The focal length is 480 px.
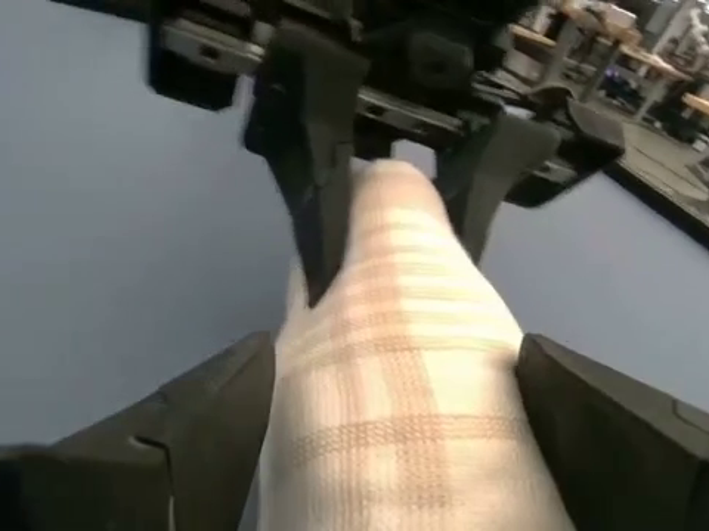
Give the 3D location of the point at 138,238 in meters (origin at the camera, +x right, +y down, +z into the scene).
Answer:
(-0.097, -0.012, 0.214)

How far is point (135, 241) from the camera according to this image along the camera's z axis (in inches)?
8.35

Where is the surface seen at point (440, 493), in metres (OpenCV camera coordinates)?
(0.015, 0.038, 0.081)

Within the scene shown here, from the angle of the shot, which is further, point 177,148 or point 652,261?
point 652,261

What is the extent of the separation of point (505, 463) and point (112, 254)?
17.8cm

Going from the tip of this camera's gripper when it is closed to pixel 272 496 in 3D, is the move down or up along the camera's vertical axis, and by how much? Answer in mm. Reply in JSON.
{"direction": "down", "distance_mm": 26}

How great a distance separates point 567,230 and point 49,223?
34.4cm

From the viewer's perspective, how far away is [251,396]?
0.088 m

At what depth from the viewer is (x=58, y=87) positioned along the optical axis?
0.956ft

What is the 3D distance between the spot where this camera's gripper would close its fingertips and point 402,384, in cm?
1.5

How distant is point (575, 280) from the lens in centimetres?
31.8

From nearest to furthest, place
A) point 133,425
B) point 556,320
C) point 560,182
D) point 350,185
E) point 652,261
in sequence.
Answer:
point 133,425
point 350,185
point 560,182
point 556,320
point 652,261

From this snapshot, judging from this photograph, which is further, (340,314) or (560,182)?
(560,182)

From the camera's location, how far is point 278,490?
0.305 ft

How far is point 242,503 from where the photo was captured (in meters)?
0.086

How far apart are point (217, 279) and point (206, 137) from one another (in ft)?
0.436

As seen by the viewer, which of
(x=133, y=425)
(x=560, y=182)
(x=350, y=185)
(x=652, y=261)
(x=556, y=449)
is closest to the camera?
(x=133, y=425)

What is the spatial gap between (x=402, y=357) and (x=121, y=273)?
0.143 meters

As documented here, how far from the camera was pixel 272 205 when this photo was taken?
0.270 m

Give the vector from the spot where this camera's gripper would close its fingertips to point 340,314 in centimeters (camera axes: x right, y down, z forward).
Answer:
(-1.4, -0.8, 0.3)

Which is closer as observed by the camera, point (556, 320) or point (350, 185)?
point (350, 185)

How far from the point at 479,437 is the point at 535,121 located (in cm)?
13.1

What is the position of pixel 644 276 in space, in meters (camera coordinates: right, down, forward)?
(0.218, 0.008, 0.359)

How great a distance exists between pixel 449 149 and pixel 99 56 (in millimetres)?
293

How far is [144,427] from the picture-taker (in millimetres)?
62

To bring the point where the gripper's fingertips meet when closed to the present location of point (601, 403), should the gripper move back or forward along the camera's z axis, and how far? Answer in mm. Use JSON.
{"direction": "back", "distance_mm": 33}

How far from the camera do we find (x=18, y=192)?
0.695 feet
